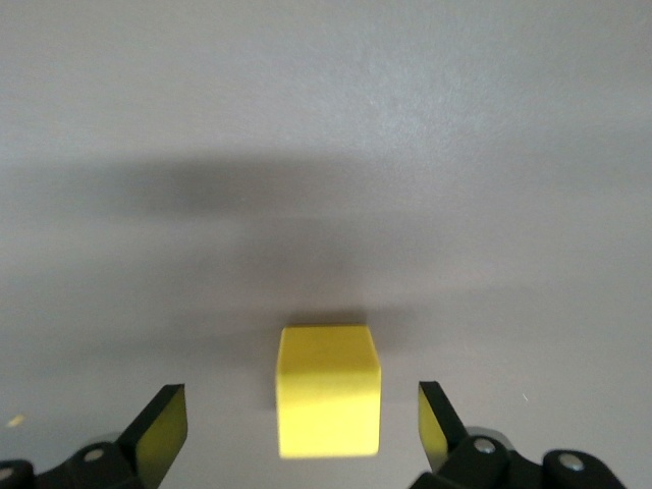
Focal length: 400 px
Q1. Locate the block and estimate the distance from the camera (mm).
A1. (328, 387), 182 mm

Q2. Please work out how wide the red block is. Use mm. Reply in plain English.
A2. I can't find the red block in this picture.

